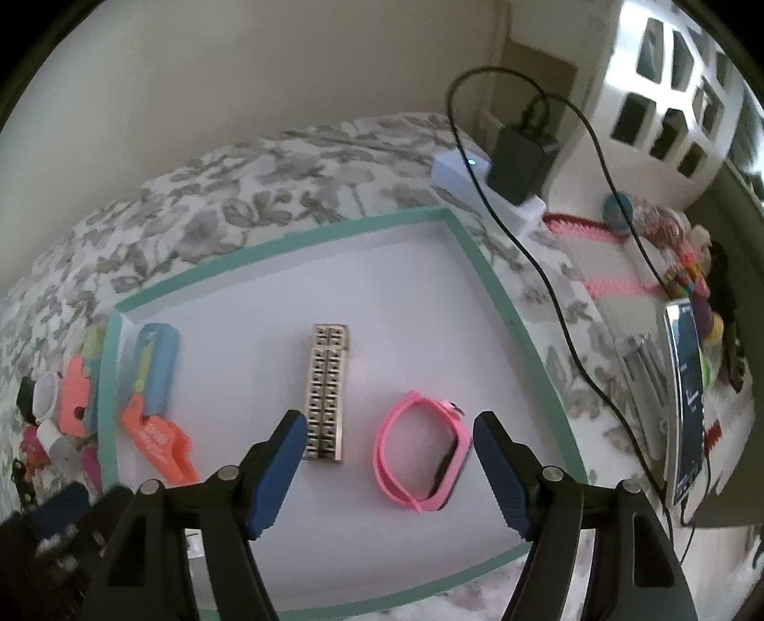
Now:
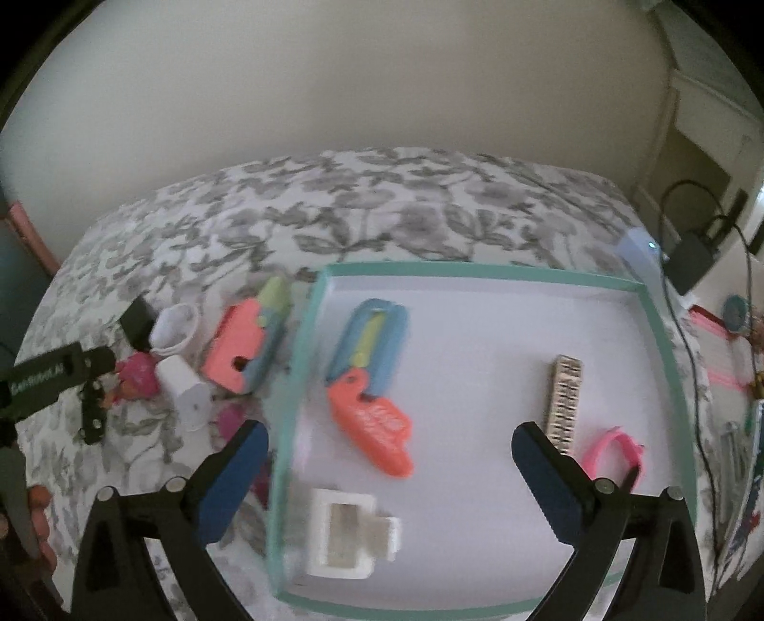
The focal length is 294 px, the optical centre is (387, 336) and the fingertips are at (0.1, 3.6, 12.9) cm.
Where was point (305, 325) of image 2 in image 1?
[102, 367]
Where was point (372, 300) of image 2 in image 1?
[146, 326]
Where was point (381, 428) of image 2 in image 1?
[155, 444]
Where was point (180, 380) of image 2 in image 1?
[48, 440]
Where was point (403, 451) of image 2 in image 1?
[173, 461]
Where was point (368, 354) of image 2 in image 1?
[144, 378]
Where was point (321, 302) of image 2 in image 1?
[119, 340]
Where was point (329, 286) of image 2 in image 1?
[124, 323]
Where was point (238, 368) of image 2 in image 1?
[79, 417]
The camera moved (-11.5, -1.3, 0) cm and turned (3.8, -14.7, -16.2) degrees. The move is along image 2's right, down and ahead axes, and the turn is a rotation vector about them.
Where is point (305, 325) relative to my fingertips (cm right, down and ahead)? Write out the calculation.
Same point in image 1: (102, 367)
Lens distortion: too large to triangulate
Estimated depth ≈ 19.0 cm
Right of the camera ≈ -5.5 cm
Down from the camera ≈ -0.8 cm
From the fingertips = (right, down, depth) − fingertips = (-5.5, -0.8, 19.0) − (0.1, 3.6, 12.9) = (-5.6, -4.4, 6.1) cm
Between the fingers? no
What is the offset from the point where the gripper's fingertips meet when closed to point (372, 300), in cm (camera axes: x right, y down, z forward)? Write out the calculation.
Same point in image 1: (146, 326)
Lens distortion: too large to triangulate
Estimated depth ≈ 20.5 cm
Right of the camera = (x − centre x) × depth / focal length = (372 − 387) × 20.5 / 294 = -1.0 cm
Down from the camera = (y − centre y) × depth / focal length = (300 − 336) × 20.5 / 294 = -2.5 cm
From the fingertips = (right, down, depth) − fingertips = (-1.0, -2.5, 20.5) − (0.1, 3.6, 12.9) = (-1.1, -6.1, 7.6) cm
Between the fingers? no
